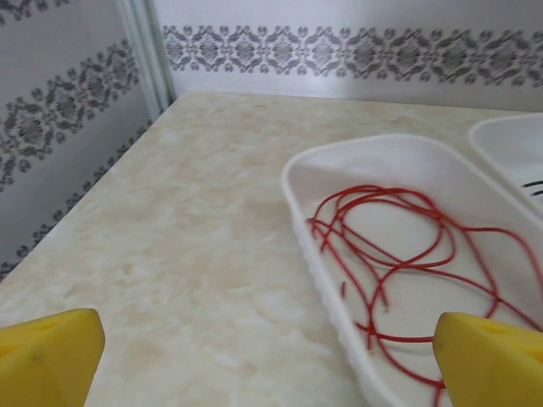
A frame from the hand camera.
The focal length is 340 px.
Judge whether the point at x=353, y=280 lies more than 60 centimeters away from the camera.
No

